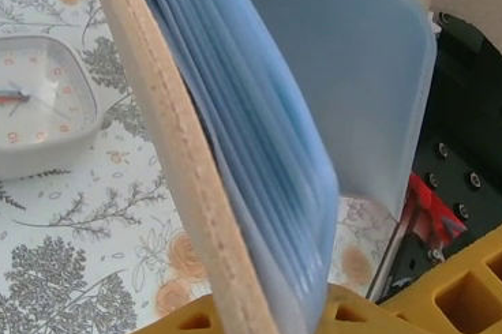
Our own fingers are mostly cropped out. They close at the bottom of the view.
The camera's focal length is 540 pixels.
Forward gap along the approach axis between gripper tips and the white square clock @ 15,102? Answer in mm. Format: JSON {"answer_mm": 245}
